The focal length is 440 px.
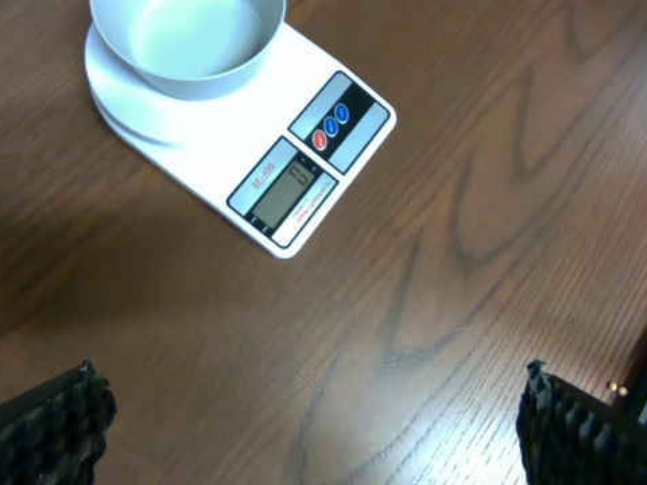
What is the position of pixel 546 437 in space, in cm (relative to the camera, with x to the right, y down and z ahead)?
(4.6, 4.0, 8.9)

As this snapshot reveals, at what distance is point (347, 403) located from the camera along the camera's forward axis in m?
0.311

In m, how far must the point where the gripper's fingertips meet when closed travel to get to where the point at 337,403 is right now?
0.229

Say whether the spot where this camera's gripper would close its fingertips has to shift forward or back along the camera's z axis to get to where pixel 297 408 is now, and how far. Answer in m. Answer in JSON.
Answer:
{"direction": "forward", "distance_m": 0.210}

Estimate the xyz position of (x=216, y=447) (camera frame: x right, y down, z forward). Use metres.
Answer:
(-0.072, 0.139, 0.293)

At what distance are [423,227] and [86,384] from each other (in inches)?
11.48

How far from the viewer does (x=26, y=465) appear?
73 mm

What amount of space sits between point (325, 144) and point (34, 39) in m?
0.246

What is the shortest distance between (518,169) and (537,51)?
0.121 metres

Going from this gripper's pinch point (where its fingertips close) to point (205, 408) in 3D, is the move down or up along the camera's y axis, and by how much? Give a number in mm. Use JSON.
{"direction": "down", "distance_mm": 80}

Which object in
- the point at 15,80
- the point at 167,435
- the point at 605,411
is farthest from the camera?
the point at 15,80

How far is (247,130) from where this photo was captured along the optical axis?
0.320 meters

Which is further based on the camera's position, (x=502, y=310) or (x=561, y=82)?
(x=561, y=82)

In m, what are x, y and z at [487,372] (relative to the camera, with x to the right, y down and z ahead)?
(0.123, 0.098, 0.329)

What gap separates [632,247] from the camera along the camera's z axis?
1.211ft

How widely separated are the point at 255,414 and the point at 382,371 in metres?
0.095

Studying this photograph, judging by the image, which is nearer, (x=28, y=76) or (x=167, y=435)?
(x=167, y=435)

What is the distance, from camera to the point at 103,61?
296 mm

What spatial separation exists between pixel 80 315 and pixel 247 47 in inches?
8.73

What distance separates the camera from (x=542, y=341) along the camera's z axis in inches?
13.39

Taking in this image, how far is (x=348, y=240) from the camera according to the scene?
337 millimetres

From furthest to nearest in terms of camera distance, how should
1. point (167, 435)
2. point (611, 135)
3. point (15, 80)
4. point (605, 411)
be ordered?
point (611, 135) → point (15, 80) → point (167, 435) → point (605, 411)

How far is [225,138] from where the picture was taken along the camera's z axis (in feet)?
1.030

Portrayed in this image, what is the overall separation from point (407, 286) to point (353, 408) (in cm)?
9.8

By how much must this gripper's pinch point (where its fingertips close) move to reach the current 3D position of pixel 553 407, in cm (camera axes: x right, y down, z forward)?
(4.8, -0.1, -0.7)

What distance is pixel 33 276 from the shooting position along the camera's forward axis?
30.1 centimetres

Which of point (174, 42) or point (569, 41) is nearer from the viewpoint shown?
point (174, 42)
